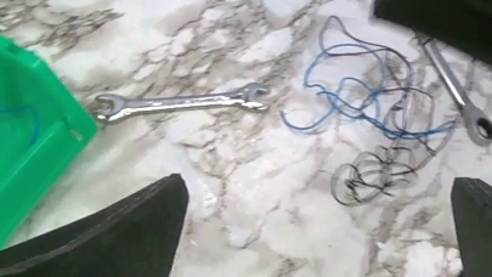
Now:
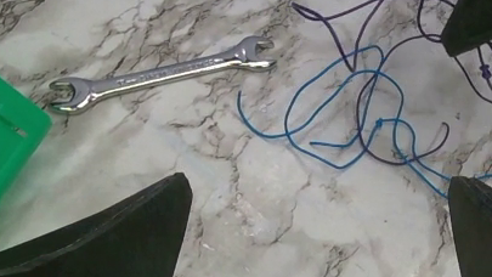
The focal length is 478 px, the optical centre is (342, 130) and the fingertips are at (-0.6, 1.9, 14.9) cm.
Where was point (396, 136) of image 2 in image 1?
[351, 181]
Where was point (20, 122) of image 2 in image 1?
[79, 129]
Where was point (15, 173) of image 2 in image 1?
[66, 165]
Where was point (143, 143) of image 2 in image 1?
[158, 155]
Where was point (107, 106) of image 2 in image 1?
[135, 121]
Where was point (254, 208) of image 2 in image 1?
[233, 219]
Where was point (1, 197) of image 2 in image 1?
[57, 182]
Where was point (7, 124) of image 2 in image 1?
[71, 130]
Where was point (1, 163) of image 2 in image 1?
[62, 157]
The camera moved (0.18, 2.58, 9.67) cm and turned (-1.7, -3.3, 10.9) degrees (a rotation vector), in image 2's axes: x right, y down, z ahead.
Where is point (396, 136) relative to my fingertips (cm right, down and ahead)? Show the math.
Same point in image 1: (351, 181)
Lens distortion: small
Without the rotation = (351, 181) rotated by (1.7, 3.3, -10.9) degrees = (387, 162)
Parallax in y = 162 - 136 = 26 px
Pixels from centre = 162 - 130 = 32 px
Depth = (focal length * move down - pixels from centre * move ahead) / parallax = (478 * 2.58 - 32 * 9.67) / 26 = (1233.24 - 309.44) / 26 = 923.8 / 26 = 35.5 cm
Right of the camera = (x - centre x) * depth / focal length = (396 - 342) * 35.5 / 478 = 4.0 cm
Down from the camera = (y - centre y) * depth / focal length = (136 - 130) * 35.5 / 478 = 0.4 cm
Offset = (right, down, depth) - fingertips = (4.0, 0.4, 35.5) - (-0.6, 1.9, 14.9) = (4.6, -1.5, 20.6) cm
Between the fingers? no
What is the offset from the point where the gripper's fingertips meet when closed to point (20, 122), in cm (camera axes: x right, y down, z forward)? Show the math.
Same point in image 1: (79, 129)
Lens distortion: small
Without the rotation = (79, 129) rotated by (1.7, 3.3, -10.9) degrees = (117, 161)
Parallax in x = 117 - 20 = 97 px
Pixels from centre = 117 - 342 = -225 px
Depth = (focal length * move right - pixels from centre * move ahead) / parallax = (478 * 0.18 - (-225) * 9.67) / 97 = (86.04 - (-2175.75)) / 97 = 2261.79 / 97 = 23.3 cm
Right of the camera: about -15.9 cm
Down from the camera: about -0.4 cm
Offset = (right, down, depth) - fingertips = (-15.9, -0.4, 23.3) - (-0.6, 1.9, 14.9) = (-15.3, -2.3, 8.4) cm
Between the fingers? no
